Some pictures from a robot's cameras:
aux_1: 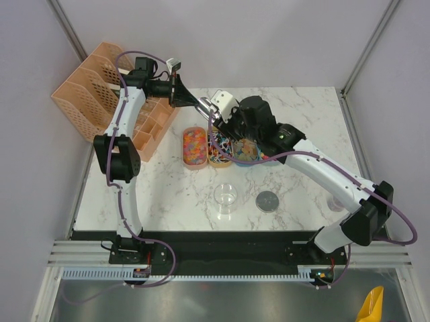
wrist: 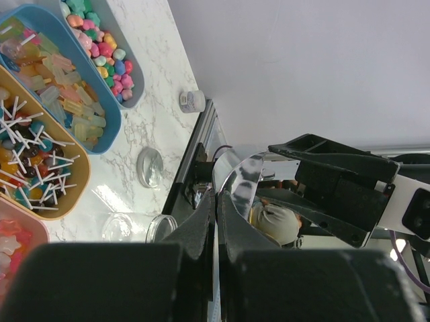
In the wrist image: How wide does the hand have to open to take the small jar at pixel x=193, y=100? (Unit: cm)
7.2 centimeters
